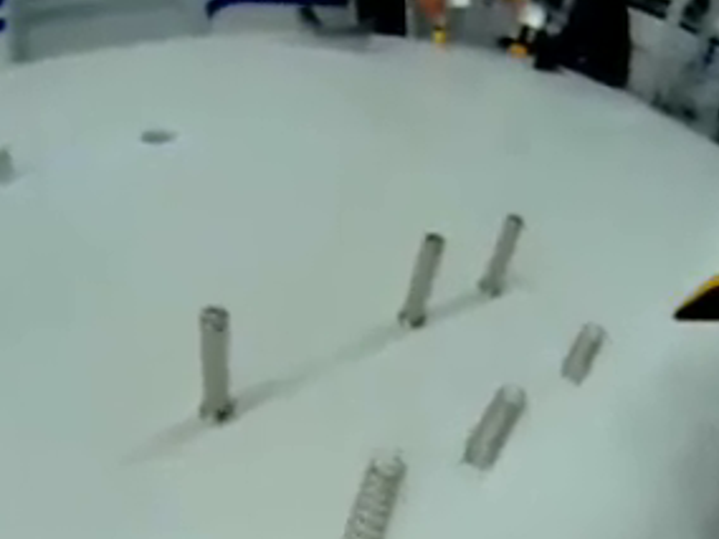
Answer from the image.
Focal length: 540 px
[request] Distance of the pins at (216, 363) from the lens, in mm? Roughly is fine. Format: JSON
[reply] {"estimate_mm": 211}
[request] distance from camera to the spot at (656, 479), in mm? Roughly is fine. Format: JSON
[reply] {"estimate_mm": 243}
[request] Estimate how far from the lens the spot at (317, 530) is. Use mm. Roughly is fine. Format: JSON
[reply] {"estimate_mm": 194}
[request] Find the real distance, not the image one, between the spot at (317, 530) and the pins at (216, 363). Use mm. Roughly is fine. Format: JSON
[reply] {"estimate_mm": 79}
[request] Which is further into the scene, the spot at (593, 82) or the spot at (621, 398)? Format: JSON
[reply] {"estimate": "spot at (593, 82)"}
